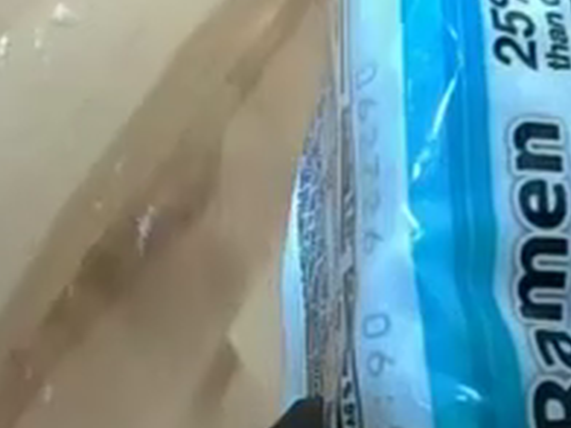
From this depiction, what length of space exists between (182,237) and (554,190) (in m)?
0.159

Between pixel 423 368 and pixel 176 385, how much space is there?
153mm

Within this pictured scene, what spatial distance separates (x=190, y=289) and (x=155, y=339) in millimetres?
18

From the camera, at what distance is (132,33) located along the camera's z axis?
22.2cm

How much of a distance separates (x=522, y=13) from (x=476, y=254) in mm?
21

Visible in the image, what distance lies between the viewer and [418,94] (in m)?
0.076

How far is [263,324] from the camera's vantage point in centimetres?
24.7

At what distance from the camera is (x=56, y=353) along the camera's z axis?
18.9cm

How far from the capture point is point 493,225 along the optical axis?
73mm

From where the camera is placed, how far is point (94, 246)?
0.663 ft

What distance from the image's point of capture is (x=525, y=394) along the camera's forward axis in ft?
0.226

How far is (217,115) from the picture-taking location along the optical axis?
24.4 centimetres

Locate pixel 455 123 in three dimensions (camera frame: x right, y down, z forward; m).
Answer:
(0.014, -0.007, 0.075)

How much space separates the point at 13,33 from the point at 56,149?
2.4cm

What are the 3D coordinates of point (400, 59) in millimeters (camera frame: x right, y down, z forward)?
(10, -13, 78)

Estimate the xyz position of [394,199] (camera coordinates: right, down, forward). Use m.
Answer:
(0.009, -0.001, 0.075)

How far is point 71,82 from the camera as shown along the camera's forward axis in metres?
0.204
